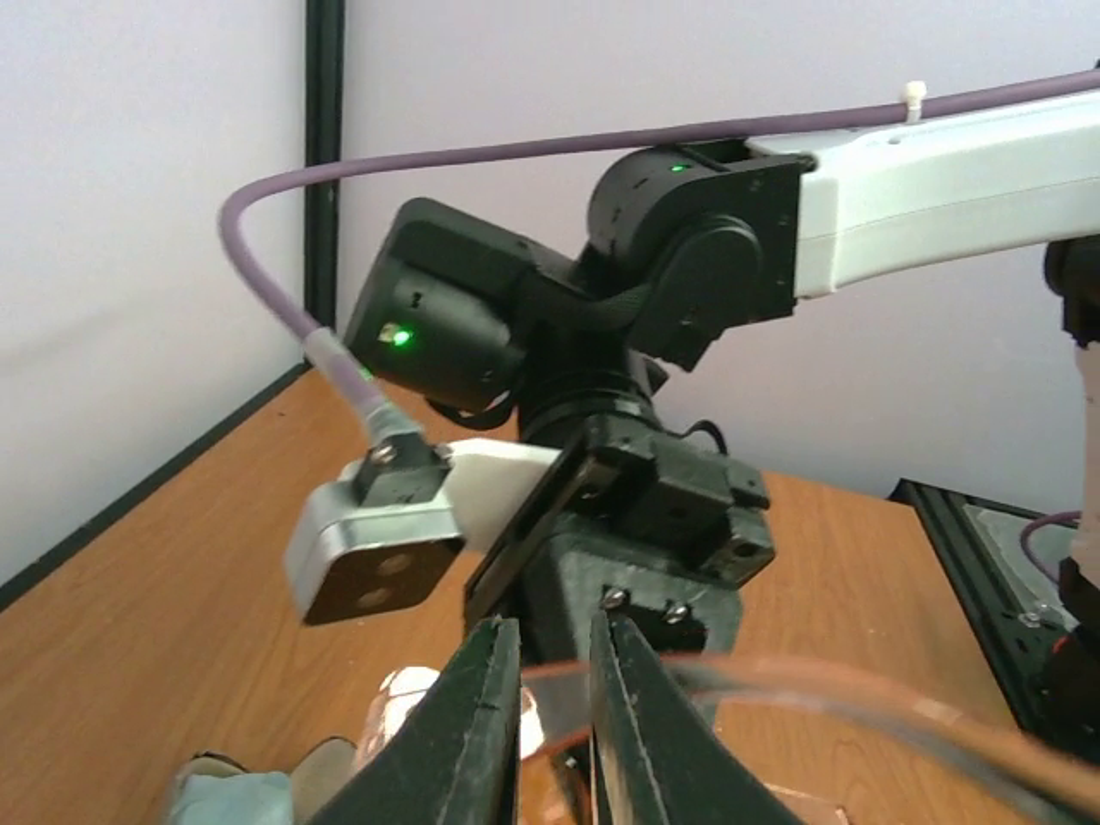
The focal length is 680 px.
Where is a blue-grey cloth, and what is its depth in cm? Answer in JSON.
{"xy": [250, 798], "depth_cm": 33.1}
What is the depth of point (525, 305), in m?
0.250
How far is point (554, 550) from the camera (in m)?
0.189
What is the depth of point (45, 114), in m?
0.428
